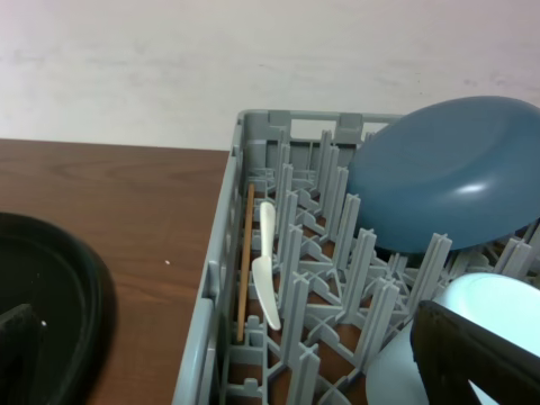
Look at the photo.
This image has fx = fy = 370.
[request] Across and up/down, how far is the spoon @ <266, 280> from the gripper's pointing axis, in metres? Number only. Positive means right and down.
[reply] [+0.033, +0.121]
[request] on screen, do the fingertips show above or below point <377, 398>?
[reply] above
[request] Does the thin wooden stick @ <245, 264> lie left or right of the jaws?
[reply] right
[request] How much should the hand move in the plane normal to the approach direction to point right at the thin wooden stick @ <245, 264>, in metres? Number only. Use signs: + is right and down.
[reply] [+0.017, +0.121]
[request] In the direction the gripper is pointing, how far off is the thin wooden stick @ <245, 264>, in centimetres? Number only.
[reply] 20.9
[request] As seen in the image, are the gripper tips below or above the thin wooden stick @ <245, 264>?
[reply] below
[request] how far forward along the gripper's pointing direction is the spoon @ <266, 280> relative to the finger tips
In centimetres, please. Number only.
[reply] 18.5
